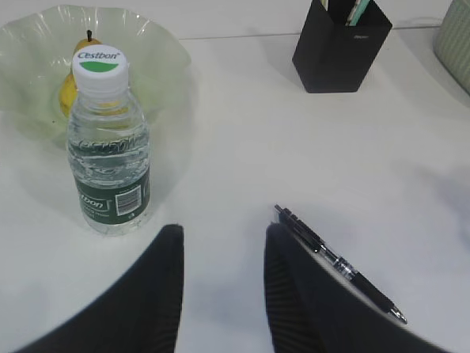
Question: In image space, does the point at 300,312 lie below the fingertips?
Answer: Yes.

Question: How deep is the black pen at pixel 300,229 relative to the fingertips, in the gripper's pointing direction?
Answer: About 21.7 cm.

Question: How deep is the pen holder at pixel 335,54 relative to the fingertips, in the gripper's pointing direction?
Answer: About 37.4 cm.

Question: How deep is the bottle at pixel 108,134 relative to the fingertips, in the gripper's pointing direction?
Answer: About 14.1 cm.

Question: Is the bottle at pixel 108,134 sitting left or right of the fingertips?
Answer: Left.

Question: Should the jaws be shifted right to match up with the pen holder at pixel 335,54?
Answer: Yes.

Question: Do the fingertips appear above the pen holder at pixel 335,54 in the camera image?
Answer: No.

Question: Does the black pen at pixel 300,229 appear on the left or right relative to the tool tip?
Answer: Right.

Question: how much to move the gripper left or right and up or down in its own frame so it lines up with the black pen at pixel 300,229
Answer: 7.5 cm to the right and 13.0 cm down.

